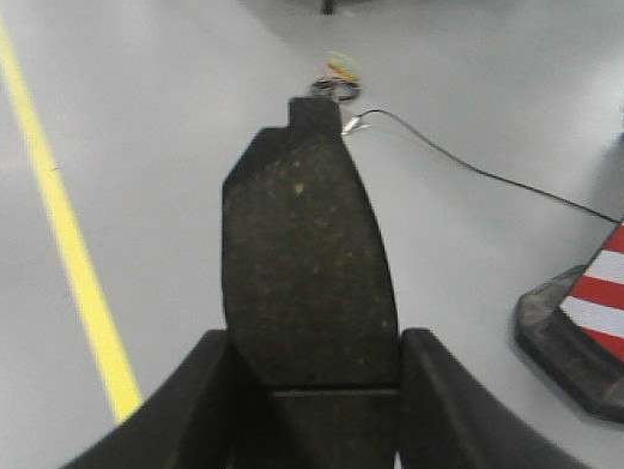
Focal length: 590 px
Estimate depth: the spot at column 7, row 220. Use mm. about 1620 mm
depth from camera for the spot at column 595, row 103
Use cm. about 223.8 cm
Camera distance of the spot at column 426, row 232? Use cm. about 165.7 cm
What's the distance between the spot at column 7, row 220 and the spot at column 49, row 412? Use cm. about 64.6 cm
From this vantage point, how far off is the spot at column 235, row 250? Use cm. about 12.2 cm
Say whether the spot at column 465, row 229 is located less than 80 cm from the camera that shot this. no
